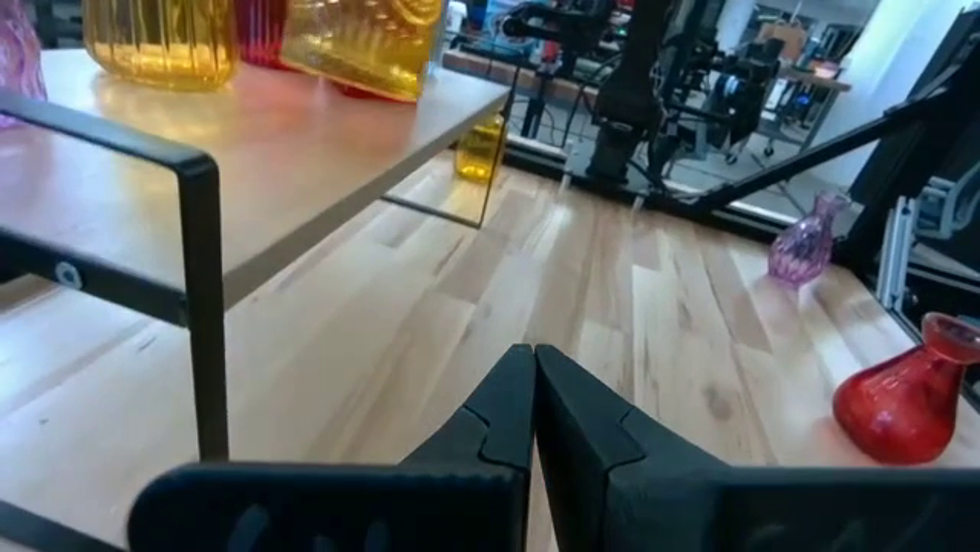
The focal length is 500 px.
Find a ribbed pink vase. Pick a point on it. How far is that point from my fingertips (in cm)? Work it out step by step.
Where the fingertips would meet: pixel (539, 367), depth ≈ 11.0 cm
Ribbed pink vase: pixel (801, 247), depth ≈ 57.1 cm
Ahead = object depth − fingertip depth = 57.1 − 11.0 = 46.1 cm
Right of the fingertips ≈ 34.7 cm
Down from the fingertips ≈ -5.7 cm
Straight-line distance = √(ahead² + right² + down²) = √(46.1² + 34.7² + (-5.7)²) = 58.0 cm
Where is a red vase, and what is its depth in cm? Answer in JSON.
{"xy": [896, 399], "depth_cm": 33.9}
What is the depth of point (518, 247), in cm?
51.7
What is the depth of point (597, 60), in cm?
177.1
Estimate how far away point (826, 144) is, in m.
0.641
